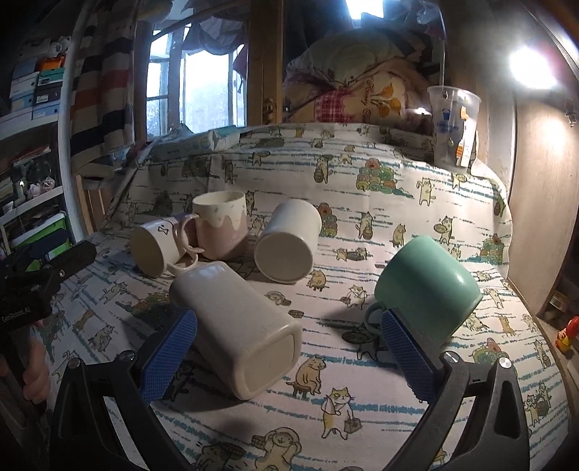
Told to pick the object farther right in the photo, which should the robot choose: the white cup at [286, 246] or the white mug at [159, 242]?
The white cup
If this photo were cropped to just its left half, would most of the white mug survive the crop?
Yes
